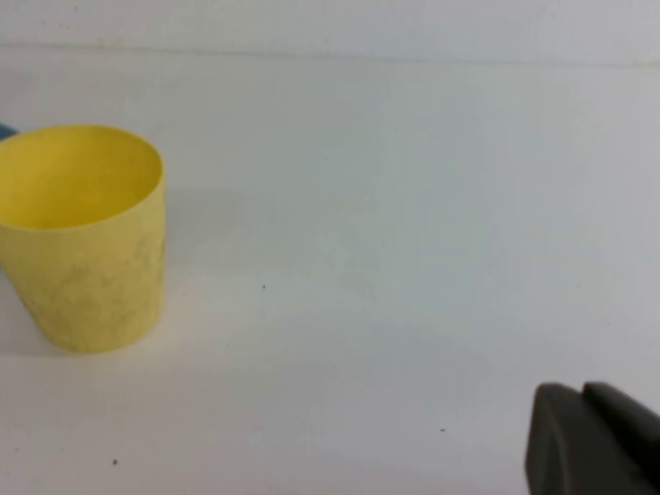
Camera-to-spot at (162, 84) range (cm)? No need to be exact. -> 51 cm.
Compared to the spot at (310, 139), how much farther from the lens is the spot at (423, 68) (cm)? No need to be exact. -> 11 cm.
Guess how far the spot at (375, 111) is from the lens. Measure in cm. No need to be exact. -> 50 cm.
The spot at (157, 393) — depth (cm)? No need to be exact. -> 28 cm.
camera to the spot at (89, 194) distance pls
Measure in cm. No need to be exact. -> 30 cm.
